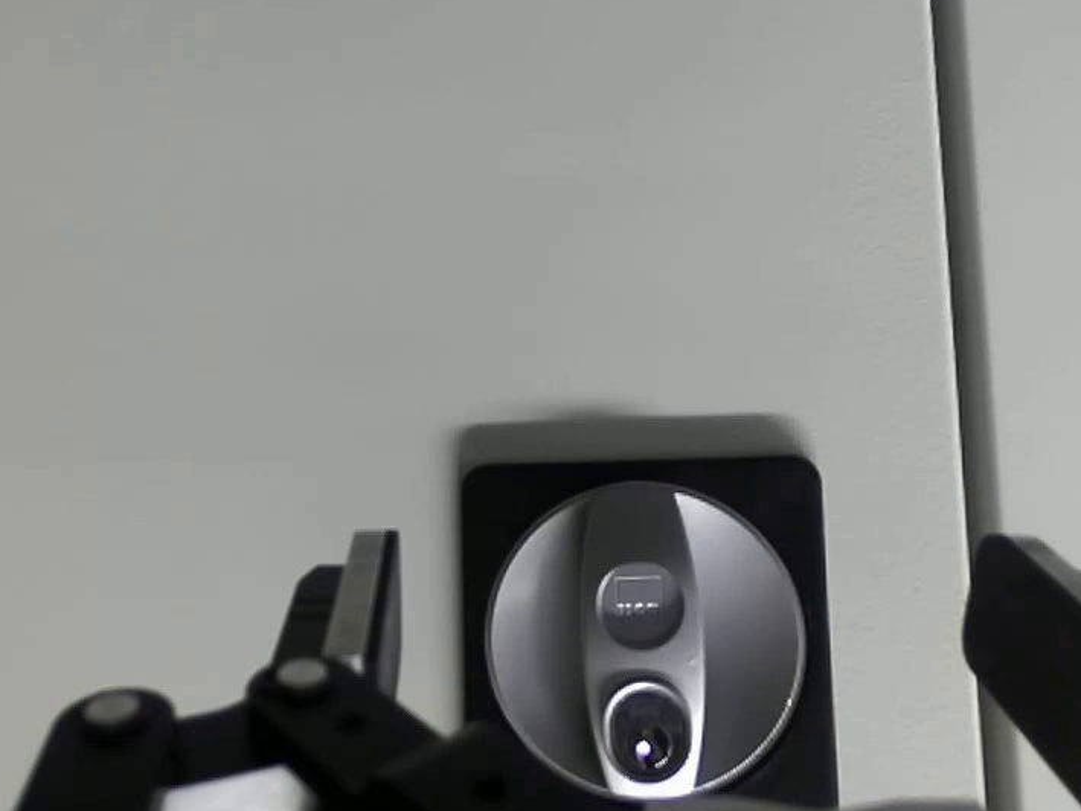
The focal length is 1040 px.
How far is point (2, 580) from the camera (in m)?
0.276
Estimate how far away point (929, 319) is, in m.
0.247
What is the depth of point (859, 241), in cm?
25.2
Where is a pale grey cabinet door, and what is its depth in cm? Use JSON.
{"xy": [122, 275], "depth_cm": 27.9}
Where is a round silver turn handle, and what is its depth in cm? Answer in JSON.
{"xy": [645, 639], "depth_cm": 23.6}
